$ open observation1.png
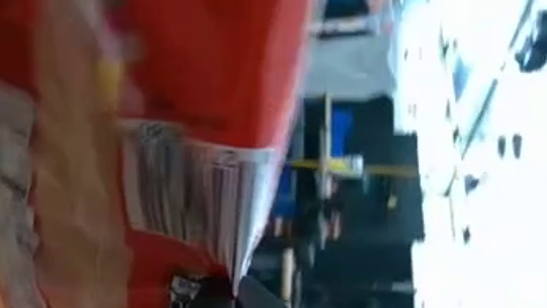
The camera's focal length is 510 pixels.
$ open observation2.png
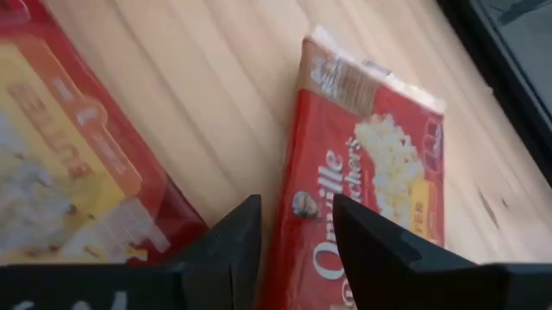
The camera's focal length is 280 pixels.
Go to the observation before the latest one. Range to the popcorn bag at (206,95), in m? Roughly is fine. 0.1 m
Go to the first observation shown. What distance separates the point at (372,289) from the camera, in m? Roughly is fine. 3.0 m
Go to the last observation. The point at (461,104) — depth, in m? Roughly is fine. 0.2 m
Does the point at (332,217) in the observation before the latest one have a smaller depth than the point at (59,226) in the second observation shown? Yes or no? No
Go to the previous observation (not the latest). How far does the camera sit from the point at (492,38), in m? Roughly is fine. 4.0 m
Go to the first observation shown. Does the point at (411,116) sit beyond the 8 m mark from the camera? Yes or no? No
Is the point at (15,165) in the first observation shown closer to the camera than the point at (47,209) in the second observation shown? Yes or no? No
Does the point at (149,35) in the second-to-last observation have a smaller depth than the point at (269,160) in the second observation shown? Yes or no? Yes
